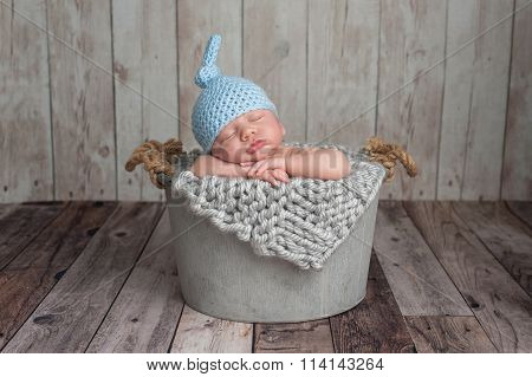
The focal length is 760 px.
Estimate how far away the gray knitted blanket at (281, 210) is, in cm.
133.4
